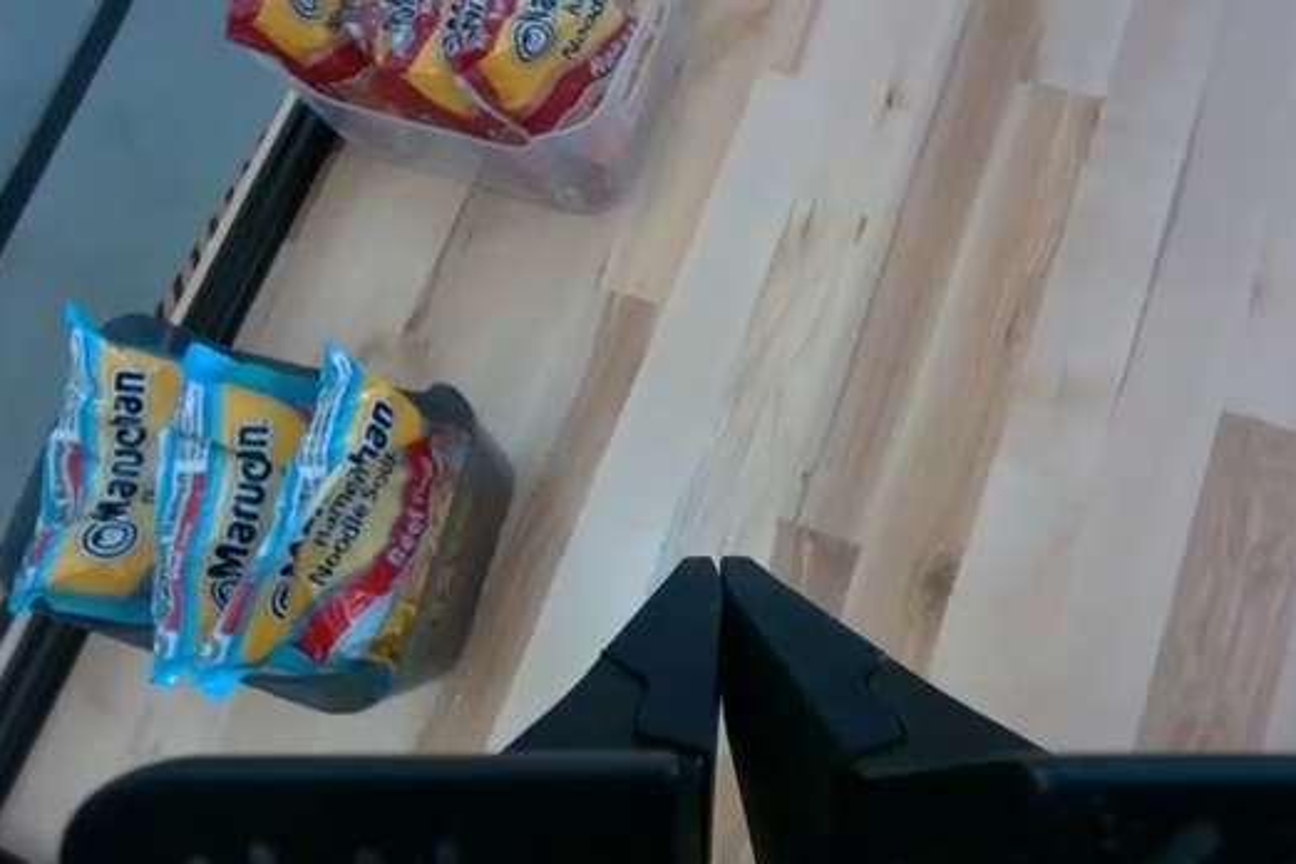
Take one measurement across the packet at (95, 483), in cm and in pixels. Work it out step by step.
True size ≈ 11.6 cm
Endpoints: (78, 617), (114, 347)
Apparent size = √((114 - 78)² + (617 - 347)²) = 272 px
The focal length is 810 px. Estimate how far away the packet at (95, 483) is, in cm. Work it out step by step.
Depth = focal length × true size / apparent size = 810 × 11.6 / 272 = 34.5 cm
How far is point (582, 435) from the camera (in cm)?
40.9
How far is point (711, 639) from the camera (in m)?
0.079
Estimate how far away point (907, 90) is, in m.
0.431
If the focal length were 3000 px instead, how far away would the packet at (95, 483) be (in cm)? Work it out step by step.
Depth = focal length × true size / apparent size = 3000 × 11.6 / 272 = 127.9 cm
